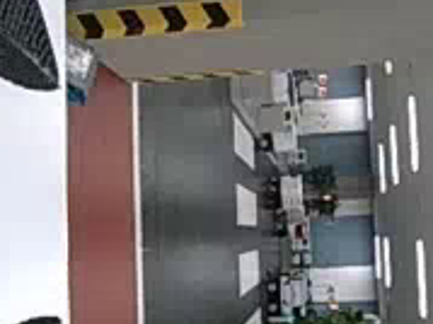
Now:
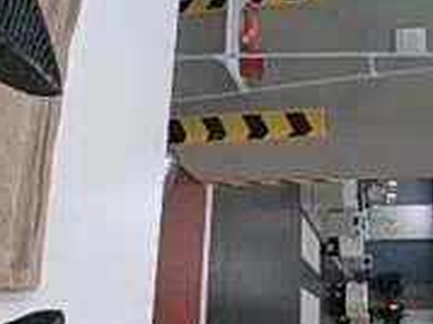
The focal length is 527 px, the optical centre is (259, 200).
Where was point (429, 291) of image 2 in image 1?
[361, 181]
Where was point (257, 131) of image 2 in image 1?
[175, 24]
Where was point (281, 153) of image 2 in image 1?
[203, 46]
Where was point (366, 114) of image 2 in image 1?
[282, 3]
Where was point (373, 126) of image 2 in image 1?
[290, 15]
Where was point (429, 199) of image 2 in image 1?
[359, 92]
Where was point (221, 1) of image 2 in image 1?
out of view
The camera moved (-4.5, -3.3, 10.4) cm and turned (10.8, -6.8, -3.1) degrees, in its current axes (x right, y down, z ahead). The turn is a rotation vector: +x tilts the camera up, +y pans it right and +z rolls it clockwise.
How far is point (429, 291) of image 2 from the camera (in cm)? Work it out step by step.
Match in image 1: (361, 181)
Lens distortion: small
With the camera's turn undone = (361, 181) rotated by (-10.8, 6.8, 3.1) degrees = (428, 290)
Parallax in x = 428 - 429 = -1 px, too small to triangulate
Depth: about 1282.0 cm
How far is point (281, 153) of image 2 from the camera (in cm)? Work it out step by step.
Match in image 1: (203, 46)
Lens distortion: small
With the camera's turn undone = (203, 46) rotated by (-10.8, 6.8, 3.1) degrees = (272, 149)
Parallax in x = 272 - 281 = -9 px, too small to triangulate
Depth: about 250.5 cm
